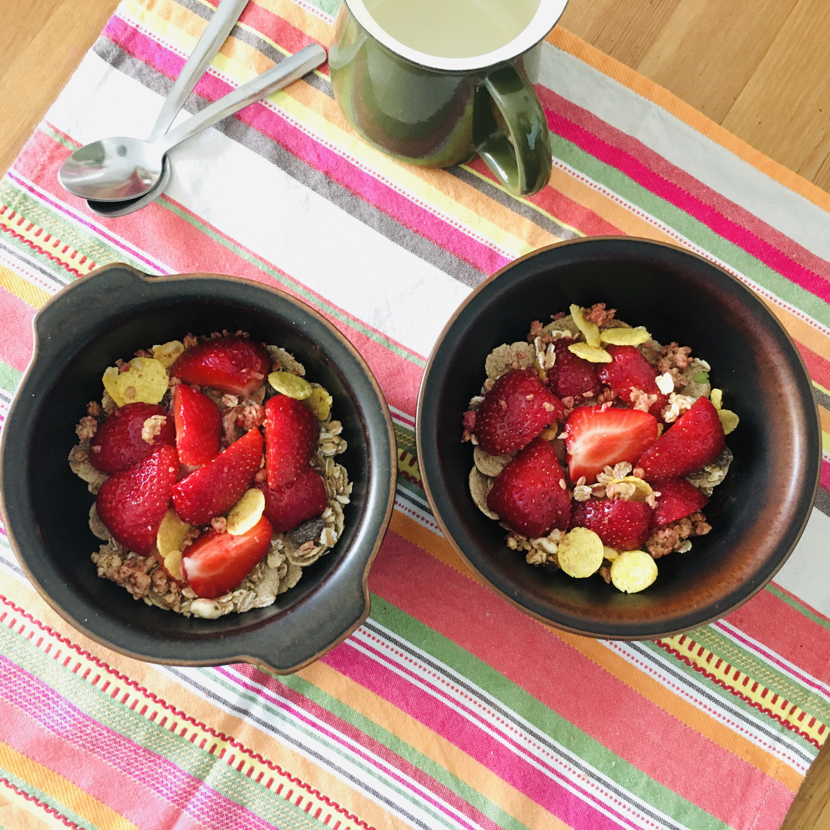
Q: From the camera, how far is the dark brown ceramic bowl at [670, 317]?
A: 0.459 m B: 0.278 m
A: A
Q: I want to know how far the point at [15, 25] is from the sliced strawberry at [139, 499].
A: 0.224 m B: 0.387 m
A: A
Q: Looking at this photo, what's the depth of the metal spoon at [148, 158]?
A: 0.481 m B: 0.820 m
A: A
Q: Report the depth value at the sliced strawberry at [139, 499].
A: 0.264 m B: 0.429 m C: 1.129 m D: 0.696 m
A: B
